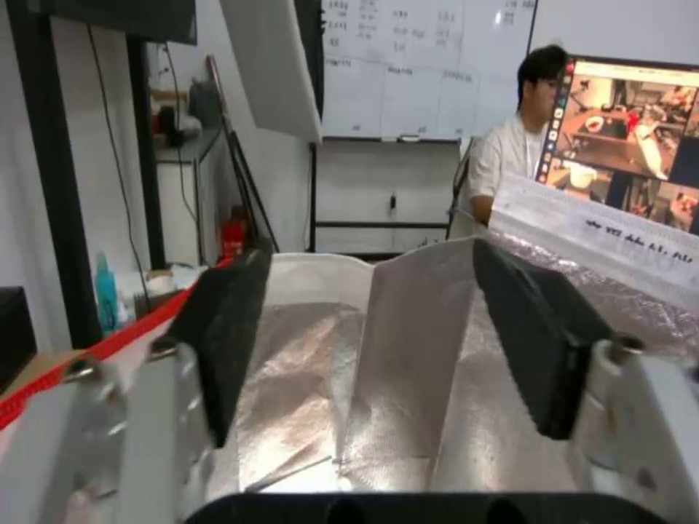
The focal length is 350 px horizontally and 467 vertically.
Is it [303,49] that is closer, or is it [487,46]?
[303,49]

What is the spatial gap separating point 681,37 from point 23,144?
453.3 centimetres

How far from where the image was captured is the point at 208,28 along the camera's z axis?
8.157ft

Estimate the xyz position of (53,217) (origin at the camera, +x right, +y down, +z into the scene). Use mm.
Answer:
(-570, -60, 673)

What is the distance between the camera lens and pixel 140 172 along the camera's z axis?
1.205m

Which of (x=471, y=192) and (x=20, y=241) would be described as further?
(x=471, y=192)

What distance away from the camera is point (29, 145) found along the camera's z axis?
71.0 cm

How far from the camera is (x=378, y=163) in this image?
9.884ft

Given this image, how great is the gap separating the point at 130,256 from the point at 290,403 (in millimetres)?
1114

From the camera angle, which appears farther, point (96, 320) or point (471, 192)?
point (471, 192)

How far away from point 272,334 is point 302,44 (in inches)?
55.59

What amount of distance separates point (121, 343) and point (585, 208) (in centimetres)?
28.5

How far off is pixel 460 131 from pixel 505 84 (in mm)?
482

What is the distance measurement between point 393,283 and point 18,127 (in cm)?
81.4

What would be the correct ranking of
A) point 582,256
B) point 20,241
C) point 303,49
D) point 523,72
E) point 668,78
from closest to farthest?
point 582,256 < point 20,241 < point 668,78 < point 303,49 < point 523,72

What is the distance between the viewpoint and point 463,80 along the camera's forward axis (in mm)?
2859

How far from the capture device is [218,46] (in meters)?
2.532

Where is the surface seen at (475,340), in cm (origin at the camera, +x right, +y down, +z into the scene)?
(10.2, 5.0, 29.2)

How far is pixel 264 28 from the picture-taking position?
1.443 m

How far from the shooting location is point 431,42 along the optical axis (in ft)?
8.913

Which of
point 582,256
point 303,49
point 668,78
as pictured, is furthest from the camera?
point 303,49

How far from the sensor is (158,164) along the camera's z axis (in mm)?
1545

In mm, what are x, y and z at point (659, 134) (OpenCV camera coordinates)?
(912, -279, 1047)
